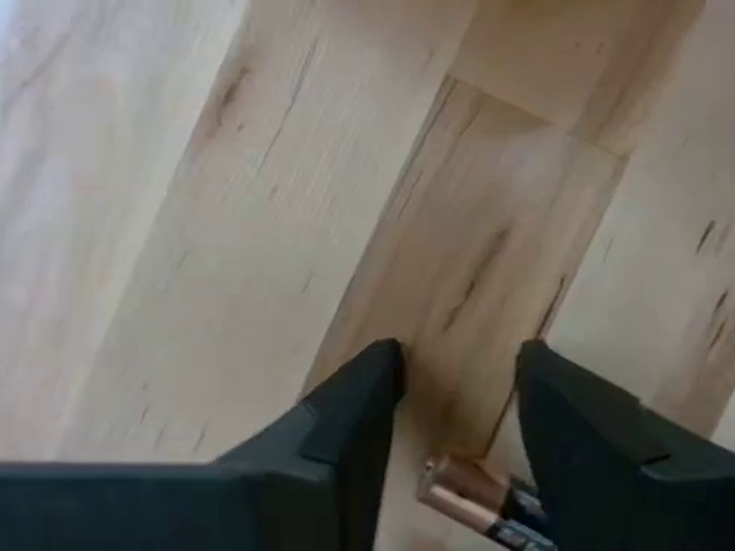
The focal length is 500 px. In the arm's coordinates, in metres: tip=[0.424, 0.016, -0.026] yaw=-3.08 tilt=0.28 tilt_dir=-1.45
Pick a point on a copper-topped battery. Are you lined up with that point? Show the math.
Copper-topped battery: pixel (457, 493)
Where the gripper would land: (460, 365)
Gap right in the picture ≈ -0.002 m
Gap up in the picture ≈ -0.020 m
Picture right, in the arm's axes = (cos(yaw), sin(yaw)) = (cos(-3.08), sin(-3.08)) = (-0.998, -0.062)
Picture up, in the arm's axes = (-sin(yaw), cos(yaw)) = (0.062, -0.998)
Move = gap right × picture right + gap up × picture up = -0.002 × (-0.998, -0.062) + (-0.020) × (0.062, -0.998) = (0.001, 0.020) m
Target = tip + move = (0.424, 0.016) + (0.001, 0.020) = (0.425, 0.036) m
Distance to move = √(0.001² + 0.020²) = 0.02002 m
Lined up (within 0.02 m)? 0.02002 ≥ 0.02, so no
